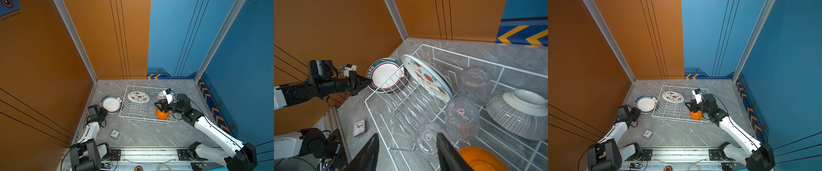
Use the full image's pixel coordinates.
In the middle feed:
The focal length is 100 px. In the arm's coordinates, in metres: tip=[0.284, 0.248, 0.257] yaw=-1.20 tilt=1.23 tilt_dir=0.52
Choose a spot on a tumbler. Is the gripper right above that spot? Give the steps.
Tumbler: at (428, 137)
Where the gripper would land: (434, 156)
Error right in the picture ≈ -0.008 m
Error up in the picture ≈ 0.030 m
Picture right, in the arm's axes = (cos(yaw), sin(yaw)) = (cos(-1.20), sin(-1.20)) = (0.362, -0.932)
Picture up, in the arm's axes = (-sin(yaw), cos(yaw)) = (0.932, 0.362)
Move = error right · picture right + error up · picture up = -0.008 · (0.362, -0.932) + 0.030 · (0.932, 0.362) = (0.025, 0.018) m
Target = tip + move = (0.284, 0.248) + (0.025, 0.018) = (0.309, 0.266) m
Length of the move = √(0.025² + 0.018²) = 0.031 m
Lined up (within 0.02 m)? 0.031 ≥ 0.02, so no
